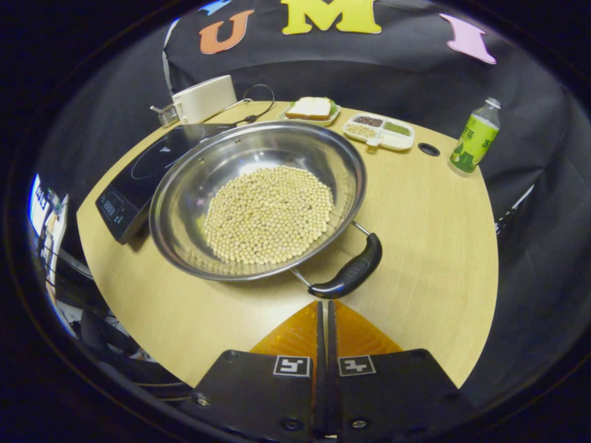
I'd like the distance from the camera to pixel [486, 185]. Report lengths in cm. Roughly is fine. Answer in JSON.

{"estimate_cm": 50}

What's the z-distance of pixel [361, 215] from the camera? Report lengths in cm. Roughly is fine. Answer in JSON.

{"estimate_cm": 27}

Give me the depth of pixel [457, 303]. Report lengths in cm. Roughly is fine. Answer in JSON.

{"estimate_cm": 17}

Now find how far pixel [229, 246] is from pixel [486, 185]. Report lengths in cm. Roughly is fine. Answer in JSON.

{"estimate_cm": 90}

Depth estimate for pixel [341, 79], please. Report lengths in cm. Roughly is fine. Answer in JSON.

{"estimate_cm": 51}

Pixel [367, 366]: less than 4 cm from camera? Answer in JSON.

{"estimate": false}

